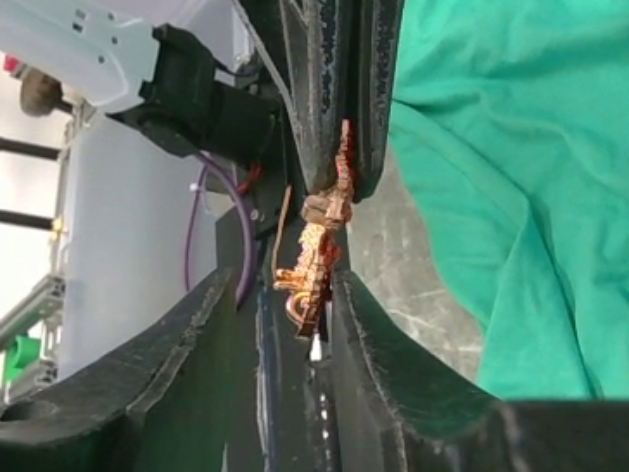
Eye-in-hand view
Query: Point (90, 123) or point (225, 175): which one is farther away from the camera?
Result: point (90, 123)
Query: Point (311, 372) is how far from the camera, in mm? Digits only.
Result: 501
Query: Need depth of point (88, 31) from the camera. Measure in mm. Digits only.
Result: 464
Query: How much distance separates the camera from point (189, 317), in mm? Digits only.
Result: 113
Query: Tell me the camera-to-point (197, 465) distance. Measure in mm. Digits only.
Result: 101
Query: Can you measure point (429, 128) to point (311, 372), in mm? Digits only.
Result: 194
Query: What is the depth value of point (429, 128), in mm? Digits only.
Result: 449
